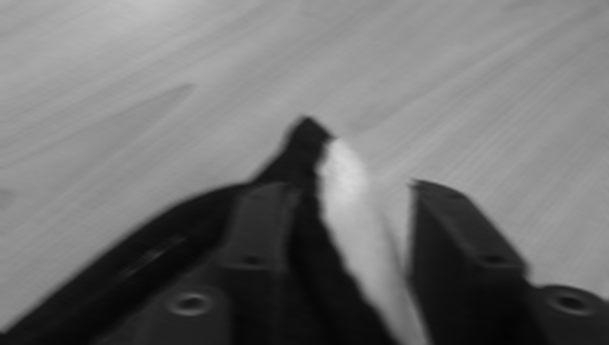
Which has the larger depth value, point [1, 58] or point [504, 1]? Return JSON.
{"result": "point [504, 1]"}
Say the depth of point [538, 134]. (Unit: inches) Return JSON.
{"result_in": 8.2}
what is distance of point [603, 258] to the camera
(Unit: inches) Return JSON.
{"result_in": 7.1}
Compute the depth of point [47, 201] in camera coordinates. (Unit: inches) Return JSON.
{"result_in": 6.1}
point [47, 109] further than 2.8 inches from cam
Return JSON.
{"result": true}
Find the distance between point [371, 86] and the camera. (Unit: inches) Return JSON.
{"result_in": 8.0}
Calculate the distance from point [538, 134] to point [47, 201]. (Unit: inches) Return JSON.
{"result_in": 7.4}
